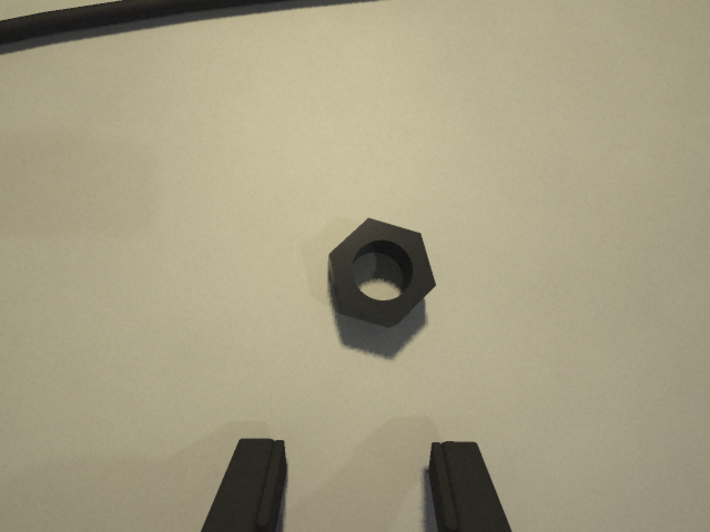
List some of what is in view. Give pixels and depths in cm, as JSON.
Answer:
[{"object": "nut", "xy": [393, 247], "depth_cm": 11.8}]

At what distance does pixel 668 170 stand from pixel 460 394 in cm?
10.3

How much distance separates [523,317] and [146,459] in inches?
4.37

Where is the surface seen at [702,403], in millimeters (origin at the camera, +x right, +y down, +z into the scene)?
(103, 41, 126)

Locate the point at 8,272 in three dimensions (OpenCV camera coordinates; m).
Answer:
(-0.095, 0.002, 0.117)

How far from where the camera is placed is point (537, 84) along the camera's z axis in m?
0.145

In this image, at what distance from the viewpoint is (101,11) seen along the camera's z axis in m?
0.131

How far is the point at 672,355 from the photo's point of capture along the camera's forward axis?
128 millimetres

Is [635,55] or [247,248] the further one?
[635,55]

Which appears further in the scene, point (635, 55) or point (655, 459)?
point (635, 55)

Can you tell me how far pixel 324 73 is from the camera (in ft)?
0.456

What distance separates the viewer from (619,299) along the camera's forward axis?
13.1 cm

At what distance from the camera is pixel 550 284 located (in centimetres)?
13.0

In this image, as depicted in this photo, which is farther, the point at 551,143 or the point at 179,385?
the point at 551,143

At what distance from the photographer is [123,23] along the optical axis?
137 mm

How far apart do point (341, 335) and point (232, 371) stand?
1.24 inches

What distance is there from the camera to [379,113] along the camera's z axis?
137 millimetres

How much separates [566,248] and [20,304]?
15.9 centimetres
